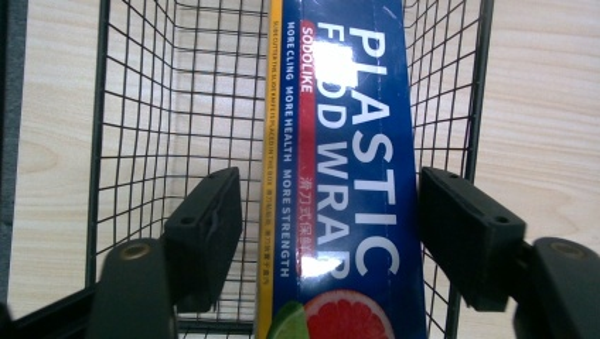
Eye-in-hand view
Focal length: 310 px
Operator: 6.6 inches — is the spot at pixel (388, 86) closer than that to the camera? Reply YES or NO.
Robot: YES.
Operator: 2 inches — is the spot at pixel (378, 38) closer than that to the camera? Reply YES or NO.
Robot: NO.
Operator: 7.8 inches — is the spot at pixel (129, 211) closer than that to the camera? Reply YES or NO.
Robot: YES.
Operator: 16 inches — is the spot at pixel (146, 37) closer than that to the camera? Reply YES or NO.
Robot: YES.
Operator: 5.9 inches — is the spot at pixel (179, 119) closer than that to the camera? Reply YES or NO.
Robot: NO.
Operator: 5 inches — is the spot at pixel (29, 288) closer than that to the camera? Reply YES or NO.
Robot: NO.
